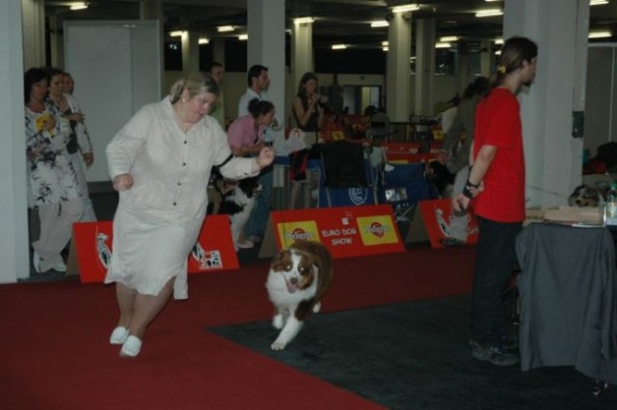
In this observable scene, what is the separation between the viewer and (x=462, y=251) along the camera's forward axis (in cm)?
879

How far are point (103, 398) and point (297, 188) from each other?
564cm

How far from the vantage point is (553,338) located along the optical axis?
4480 millimetres

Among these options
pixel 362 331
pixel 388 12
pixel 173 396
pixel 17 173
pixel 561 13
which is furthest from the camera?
pixel 388 12

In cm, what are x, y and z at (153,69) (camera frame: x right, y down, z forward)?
(-247, -216, 1365)

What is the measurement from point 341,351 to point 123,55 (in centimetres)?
973

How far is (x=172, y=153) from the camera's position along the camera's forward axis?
15.3 feet

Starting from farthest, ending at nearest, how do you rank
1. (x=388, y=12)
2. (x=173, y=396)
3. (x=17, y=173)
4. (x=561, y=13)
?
(x=388, y=12)
(x=561, y=13)
(x=17, y=173)
(x=173, y=396)

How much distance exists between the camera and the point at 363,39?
34.3 metres

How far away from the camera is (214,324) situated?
5.78m

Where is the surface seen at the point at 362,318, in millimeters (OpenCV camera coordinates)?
(373, 794, 5961)

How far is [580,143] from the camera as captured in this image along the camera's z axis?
866cm

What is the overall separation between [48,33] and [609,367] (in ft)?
85.0

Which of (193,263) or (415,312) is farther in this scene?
(193,263)

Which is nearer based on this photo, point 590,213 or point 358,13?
point 590,213

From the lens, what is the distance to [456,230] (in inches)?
357

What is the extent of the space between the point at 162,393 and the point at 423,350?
168 centimetres

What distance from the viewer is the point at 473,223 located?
9.25 meters

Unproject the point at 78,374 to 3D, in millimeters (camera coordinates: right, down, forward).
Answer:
(-1237, 913, 4598)

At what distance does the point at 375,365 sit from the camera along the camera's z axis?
16.0ft

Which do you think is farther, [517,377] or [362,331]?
[362,331]

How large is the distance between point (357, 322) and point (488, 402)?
1.68m

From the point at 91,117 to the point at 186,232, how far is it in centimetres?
937
